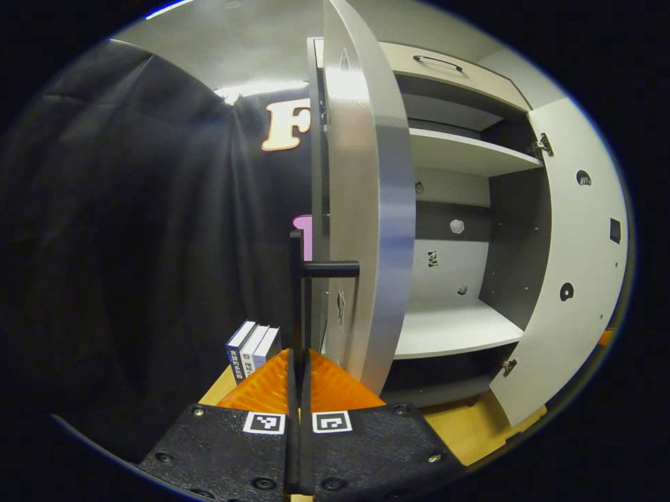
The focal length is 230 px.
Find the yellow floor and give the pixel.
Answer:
(474, 431)

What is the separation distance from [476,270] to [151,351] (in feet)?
3.735

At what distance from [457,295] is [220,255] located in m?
0.937

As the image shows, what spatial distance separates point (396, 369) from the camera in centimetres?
58.1

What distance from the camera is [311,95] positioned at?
11.37 inches

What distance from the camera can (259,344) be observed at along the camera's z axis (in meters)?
0.523

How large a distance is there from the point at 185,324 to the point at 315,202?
74.4cm

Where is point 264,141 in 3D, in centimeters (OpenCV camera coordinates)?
(-30.6, -57.8, 88.1)

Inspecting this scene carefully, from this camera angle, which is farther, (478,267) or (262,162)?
(262,162)

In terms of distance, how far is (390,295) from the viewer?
0.319 feet

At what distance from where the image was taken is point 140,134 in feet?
1.206

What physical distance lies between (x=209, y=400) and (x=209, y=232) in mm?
719

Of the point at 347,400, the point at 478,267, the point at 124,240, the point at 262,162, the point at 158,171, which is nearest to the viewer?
the point at 347,400

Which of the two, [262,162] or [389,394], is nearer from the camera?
[389,394]

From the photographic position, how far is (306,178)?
903 millimetres

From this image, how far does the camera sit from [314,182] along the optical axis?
12.07 inches

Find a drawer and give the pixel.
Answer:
(439, 63)

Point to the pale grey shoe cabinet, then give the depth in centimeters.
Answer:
(453, 150), 36.6 centimeters

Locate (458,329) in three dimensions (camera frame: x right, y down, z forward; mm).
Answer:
(321, 219, 475)

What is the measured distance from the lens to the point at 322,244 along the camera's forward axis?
1.051ft
